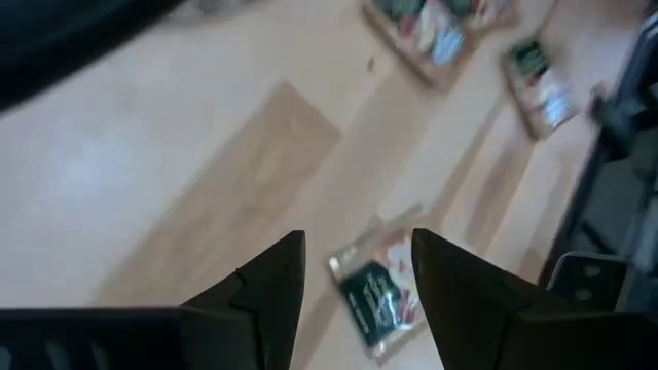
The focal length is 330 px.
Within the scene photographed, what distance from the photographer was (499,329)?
61 millimetres

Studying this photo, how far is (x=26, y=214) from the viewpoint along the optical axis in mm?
135

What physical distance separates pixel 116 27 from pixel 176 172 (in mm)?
73

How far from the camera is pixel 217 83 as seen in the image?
17.1 cm

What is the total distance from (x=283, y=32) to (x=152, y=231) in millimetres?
127

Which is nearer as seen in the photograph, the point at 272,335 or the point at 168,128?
the point at 272,335

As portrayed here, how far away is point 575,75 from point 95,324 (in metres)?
0.369

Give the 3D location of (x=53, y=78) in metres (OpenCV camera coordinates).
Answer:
(-0.121, -0.048, 0.144)

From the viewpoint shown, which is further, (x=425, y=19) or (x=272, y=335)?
(x=425, y=19)

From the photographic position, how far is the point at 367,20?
0.211 meters

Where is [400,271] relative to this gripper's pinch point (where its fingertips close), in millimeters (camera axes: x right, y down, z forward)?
(31, 31, 90)

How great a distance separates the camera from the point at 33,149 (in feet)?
0.455

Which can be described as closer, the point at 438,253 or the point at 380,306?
the point at 438,253

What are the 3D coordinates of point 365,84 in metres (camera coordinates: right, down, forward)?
(0.021, -0.064, 0.206)

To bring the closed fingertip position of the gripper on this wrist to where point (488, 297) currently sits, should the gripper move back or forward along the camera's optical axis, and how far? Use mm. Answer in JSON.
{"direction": "back", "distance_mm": 46}

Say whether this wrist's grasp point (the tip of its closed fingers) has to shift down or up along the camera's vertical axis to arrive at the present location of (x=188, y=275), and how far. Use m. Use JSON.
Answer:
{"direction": "down", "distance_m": 0.022}

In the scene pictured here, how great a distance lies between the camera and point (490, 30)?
0.831ft

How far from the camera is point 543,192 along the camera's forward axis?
0.850 feet

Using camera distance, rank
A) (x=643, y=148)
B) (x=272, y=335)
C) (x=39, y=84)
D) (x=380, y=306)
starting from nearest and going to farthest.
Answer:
(x=272, y=335)
(x=39, y=84)
(x=380, y=306)
(x=643, y=148)

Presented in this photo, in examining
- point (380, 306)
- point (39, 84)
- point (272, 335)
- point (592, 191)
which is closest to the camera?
point (272, 335)

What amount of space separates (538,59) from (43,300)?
13.69 inches

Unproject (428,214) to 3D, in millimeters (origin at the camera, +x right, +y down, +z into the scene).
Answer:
(62, 17, 214)

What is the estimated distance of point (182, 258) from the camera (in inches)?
6.16

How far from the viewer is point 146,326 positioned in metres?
0.034

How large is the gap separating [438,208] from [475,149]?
55mm

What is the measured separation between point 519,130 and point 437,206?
10.3cm

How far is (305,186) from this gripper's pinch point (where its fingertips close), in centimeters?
8.1
